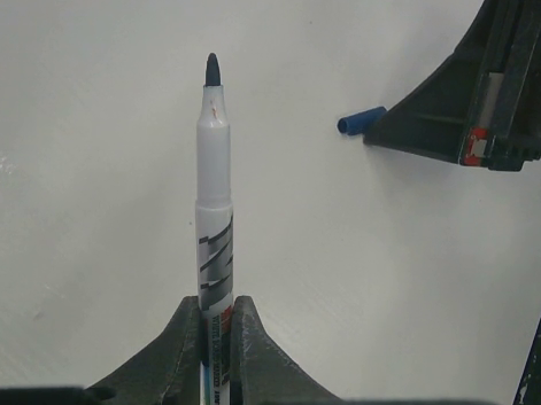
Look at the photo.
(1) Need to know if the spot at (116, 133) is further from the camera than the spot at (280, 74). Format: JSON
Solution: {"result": false}
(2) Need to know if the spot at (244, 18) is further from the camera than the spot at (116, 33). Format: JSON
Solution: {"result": true}
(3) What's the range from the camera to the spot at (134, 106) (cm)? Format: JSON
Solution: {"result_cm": 24.6}
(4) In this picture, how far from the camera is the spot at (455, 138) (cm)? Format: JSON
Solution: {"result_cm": 27.9}
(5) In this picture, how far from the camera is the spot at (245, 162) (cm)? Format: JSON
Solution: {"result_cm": 27.1}
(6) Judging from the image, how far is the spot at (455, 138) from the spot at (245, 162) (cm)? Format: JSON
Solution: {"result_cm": 12.8}
